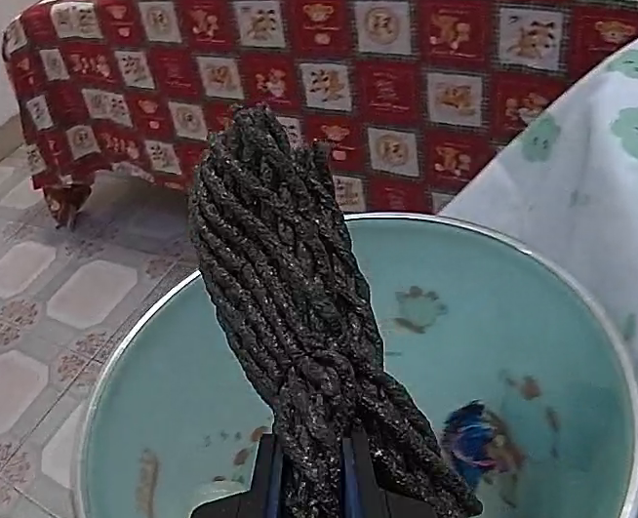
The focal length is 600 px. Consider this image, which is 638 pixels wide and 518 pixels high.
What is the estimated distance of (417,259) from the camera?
298 millimetres

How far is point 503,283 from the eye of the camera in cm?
27.4

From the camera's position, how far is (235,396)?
12.77 inches

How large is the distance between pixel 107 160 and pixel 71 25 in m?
0.333

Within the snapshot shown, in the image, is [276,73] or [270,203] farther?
[276,73]

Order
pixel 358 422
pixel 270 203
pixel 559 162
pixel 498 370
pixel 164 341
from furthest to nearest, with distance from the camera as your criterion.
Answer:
pixel 559 162, pixel 498 370, pixel 164 341, pixel 270 203, pixel 358 422

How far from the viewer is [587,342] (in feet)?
0.751

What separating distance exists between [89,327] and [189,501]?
0.991 metres

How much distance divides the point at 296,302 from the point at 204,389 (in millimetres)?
181

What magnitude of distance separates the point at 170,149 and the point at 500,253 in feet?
3.114

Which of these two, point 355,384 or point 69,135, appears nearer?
point 355,384

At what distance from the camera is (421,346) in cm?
32.9

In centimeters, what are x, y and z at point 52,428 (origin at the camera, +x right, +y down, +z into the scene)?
(-49.0, 30.5, 99.6)

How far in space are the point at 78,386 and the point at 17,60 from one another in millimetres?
715

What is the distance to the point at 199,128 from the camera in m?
1.037

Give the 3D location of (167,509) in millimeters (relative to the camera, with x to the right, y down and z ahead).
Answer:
(-72, 118, 263)

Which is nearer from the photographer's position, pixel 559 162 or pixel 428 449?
pixel 428 449

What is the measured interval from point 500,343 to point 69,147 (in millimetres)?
1204

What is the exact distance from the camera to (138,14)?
925 mm

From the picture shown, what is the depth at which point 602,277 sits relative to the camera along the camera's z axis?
0.247m

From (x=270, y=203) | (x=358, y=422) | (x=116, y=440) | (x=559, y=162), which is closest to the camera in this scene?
(x=358, y=422)

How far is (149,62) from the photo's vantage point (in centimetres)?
99.2

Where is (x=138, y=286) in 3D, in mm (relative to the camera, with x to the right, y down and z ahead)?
(-388, 55, 1252)
